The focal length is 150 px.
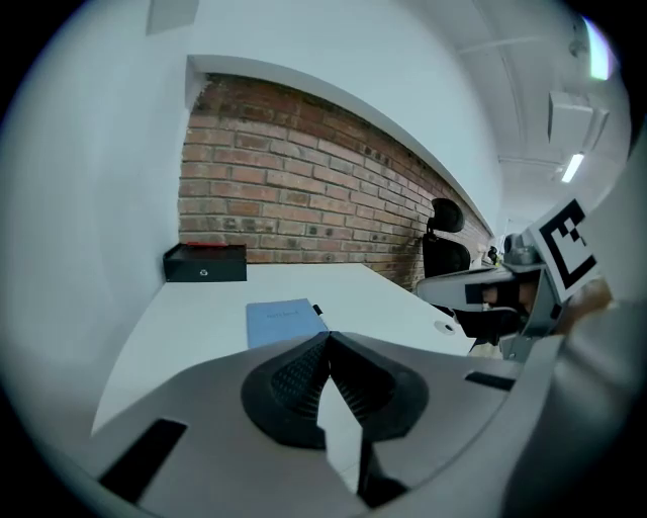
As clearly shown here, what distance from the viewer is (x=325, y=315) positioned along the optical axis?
0.348 metres

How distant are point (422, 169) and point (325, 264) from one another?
2.955 feet

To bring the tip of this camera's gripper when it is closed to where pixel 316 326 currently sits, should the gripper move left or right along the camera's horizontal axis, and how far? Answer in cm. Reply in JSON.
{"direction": "left", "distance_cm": 2.6}

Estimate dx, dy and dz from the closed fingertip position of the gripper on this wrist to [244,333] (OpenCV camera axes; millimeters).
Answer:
(-160, 89, 139)

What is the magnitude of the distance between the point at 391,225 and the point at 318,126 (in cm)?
63.0

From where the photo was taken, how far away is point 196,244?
425 millimetres

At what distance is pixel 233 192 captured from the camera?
1.479 feet

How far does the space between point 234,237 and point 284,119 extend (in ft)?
1.537

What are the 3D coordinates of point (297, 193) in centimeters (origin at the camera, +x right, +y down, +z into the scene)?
(-10.7, -24.3, 55.5)

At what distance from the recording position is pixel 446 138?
2.181 feet

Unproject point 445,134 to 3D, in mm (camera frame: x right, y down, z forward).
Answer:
(748, -772, 649)

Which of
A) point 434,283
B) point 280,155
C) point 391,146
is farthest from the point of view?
point 391,146

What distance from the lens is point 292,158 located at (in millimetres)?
501

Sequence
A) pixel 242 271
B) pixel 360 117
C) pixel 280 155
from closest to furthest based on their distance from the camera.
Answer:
pixel 242 271 → pixel 280 155 → pixel 360 117

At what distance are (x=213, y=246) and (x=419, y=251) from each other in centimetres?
126.5

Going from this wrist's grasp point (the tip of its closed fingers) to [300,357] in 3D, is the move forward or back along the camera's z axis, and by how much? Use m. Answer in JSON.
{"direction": "back", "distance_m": 0.040}

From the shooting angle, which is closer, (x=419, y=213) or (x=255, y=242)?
(x=255, y=242)

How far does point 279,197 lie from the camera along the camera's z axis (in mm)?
529

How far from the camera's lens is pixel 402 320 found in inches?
14.52

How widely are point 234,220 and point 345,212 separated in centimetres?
45.9

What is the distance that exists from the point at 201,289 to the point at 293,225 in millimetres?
387

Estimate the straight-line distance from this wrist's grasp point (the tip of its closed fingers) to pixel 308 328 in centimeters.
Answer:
20.2

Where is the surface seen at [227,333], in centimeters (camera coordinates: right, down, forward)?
(-18.0, 14.1, 23.7)

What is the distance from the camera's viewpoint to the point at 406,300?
0.475 m

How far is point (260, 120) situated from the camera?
0.402m

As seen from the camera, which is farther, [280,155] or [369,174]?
[369,174]

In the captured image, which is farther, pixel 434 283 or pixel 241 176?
pixel 241 176
